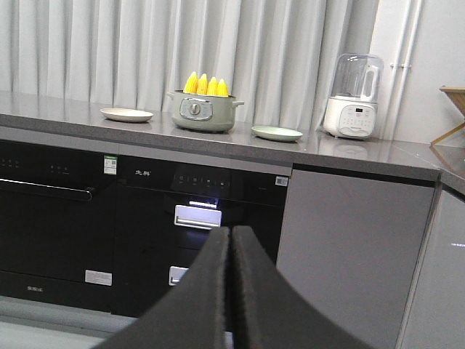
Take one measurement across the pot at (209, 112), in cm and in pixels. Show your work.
Physical size: about 23.0 cm
Opposite edges: (172, 108), (234, 115)
Size in the image = sqrt((234 - 172)^2 + (115 - 108)^2) = 62 px
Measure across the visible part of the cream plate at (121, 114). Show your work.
Physical size: about 17.7 cm
Opposite edges: (101, 112), (150, 117)
Size in the image = sqrt((150 - 101)^2 + (117 - 112)^2) = 49 px
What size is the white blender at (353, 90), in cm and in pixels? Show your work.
Physical size: about 35.5 cm
Opposite edges: (347, 137), (358, 55)
Size in the image = sqrt((358 - 347)^2 + (137 - 55)^2) = 83 px
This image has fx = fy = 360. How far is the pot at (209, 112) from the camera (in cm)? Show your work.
Distance = focal length * physical size / size in the image = 360 * 23.0 / 62 = 133.5 cm
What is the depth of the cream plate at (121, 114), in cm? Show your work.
Distance = focal length * physical size / size in the image = 360 * 17.7 / 49 = 130.0 cm
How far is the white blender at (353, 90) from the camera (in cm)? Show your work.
Distance = focal length * physical size / size in the image = 360 * 35.5 / 83 = 154.0 cm
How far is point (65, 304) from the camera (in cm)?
140.0
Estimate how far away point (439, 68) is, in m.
1.672
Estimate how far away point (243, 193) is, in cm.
123.8
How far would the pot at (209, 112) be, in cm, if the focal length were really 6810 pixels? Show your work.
Distance = focal length * physical size / size in the image = 6810 * 23.0 / 62 = 2526.3 cm
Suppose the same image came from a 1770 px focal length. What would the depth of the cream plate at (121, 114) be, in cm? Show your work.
Distance = focal length * physical size / size in the image = 1770 * 17.7 / 49 = 639.4 cm
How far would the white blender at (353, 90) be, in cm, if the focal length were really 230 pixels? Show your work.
Distance = focal length * physical size / size in the image = 230 * 35.5 / 83 = 98.4 cm
